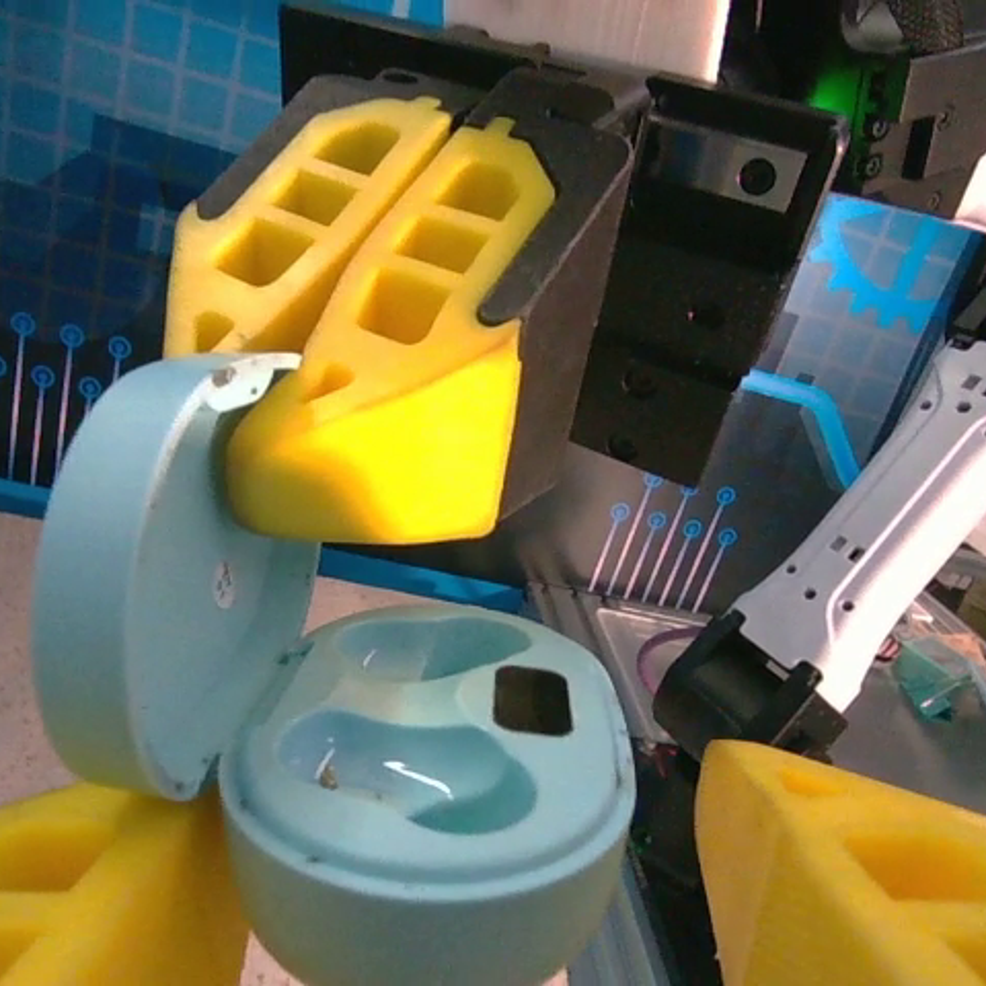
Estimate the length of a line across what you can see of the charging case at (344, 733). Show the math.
Real size ≈ 5.9 cm
Endpoints: (54, 489), (589, 938)
Apparent size = √((589 − 54)² + (938 − 489)²) = 698 px
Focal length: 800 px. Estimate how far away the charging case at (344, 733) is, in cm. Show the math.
Depth = focal length × real size / apparent size = 800 × 5.9 / 698 = 6.8 cm
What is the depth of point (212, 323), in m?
0.100
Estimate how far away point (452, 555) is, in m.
0.727
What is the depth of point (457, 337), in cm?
9.4
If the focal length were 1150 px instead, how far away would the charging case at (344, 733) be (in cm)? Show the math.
Depth = focal length × real size / apparent size = 1150 × 5.9 / 698 = 9.7 cm
